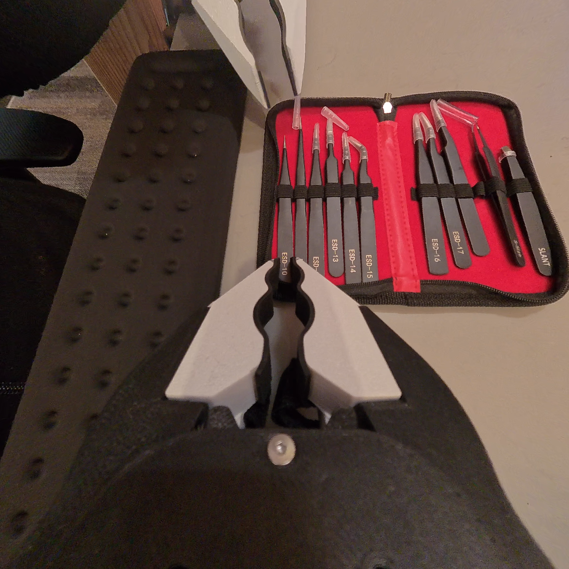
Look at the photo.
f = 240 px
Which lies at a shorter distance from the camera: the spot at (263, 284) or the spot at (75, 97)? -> The spot at (263, 284).
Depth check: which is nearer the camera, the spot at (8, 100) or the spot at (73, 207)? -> The spot at (73, 207).
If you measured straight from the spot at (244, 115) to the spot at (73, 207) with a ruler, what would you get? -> ~6.6 inches.
